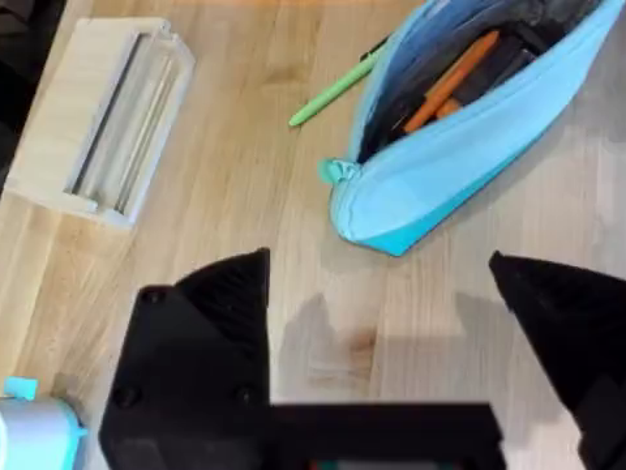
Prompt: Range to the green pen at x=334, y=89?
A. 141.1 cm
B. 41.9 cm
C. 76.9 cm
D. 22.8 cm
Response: B.

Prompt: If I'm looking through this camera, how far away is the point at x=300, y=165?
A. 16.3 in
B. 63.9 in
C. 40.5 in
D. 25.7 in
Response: A.

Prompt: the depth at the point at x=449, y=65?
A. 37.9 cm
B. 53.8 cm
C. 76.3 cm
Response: A.

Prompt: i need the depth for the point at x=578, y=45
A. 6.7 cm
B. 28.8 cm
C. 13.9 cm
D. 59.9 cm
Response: B.

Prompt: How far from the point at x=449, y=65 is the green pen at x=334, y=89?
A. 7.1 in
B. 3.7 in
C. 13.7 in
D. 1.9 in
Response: B.

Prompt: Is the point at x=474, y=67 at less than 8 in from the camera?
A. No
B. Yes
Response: A.

